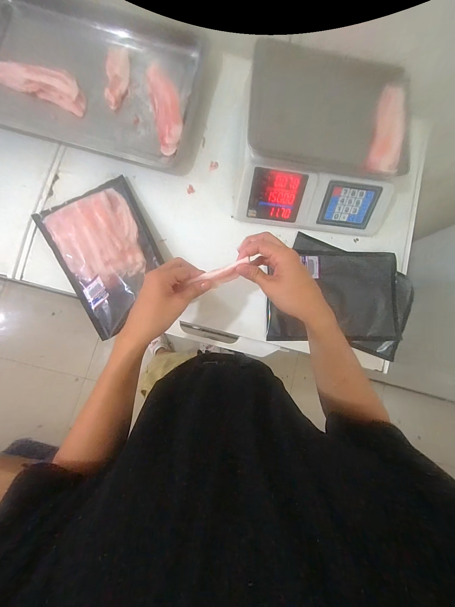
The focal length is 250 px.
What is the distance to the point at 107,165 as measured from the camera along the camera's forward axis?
54.2 centimetres

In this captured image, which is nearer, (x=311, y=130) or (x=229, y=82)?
(x=311, y=130)

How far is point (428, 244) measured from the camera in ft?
3.307

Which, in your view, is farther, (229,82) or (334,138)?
(229,82)

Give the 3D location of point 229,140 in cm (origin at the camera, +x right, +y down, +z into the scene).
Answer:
(0.4, -37.0, 57.3)

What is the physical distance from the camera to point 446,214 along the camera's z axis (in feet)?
3.069

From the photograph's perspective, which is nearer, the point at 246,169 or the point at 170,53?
the point at 246,169

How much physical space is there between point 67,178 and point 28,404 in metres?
1.678

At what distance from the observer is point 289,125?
0.494 m

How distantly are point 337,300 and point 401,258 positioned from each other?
18.3cm

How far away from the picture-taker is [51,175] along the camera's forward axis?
0.529 metres

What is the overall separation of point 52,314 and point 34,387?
0.558 metres

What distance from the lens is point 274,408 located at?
46.2 centimetres

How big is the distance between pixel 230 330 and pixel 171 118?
466mm

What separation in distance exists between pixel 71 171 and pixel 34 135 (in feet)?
0.343

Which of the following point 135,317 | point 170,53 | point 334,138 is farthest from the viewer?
point 170,53

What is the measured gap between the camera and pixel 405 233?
60.3cm

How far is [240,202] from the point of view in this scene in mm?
535

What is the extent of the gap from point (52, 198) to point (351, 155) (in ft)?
2.015

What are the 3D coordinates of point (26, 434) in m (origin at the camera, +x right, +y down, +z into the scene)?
(-1.263, 0.822, 1.589)

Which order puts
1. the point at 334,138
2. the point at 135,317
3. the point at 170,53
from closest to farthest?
the point at 135,317 < the point at 334,138 < the point at 170,53

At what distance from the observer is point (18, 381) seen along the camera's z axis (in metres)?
1.555

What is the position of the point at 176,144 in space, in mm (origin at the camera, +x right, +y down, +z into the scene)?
(-109, -343, 543)
